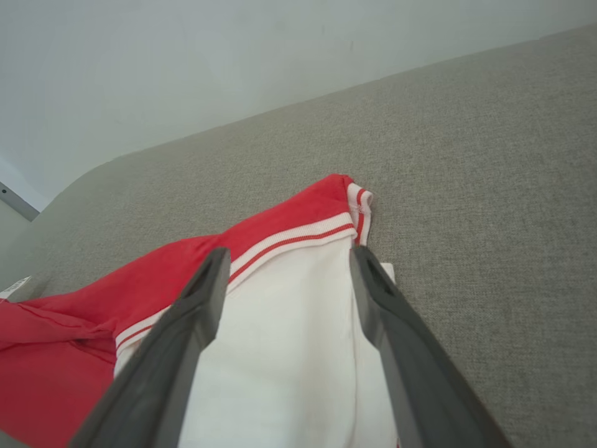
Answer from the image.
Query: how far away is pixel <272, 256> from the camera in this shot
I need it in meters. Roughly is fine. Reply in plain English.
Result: The z-distance from the camera to pixel <272, 256> is 0.16 m.
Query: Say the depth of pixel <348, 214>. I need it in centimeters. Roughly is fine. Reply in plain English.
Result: The distance from the camera to pixel <348, 214> is 16 cm.
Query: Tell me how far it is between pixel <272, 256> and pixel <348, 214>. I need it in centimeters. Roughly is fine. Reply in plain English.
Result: Taking depth into account, pixel <272, 256> and pixel <348, 214> are 5 cm apart.
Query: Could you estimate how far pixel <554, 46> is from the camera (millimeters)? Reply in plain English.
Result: Pixel <554, 46> is at a depth of 216 mm.
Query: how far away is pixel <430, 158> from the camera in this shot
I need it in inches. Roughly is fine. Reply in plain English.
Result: In camera coordinates, pixel <430, 158> has a depth of 7 in.
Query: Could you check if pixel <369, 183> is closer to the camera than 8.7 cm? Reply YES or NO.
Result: NO.
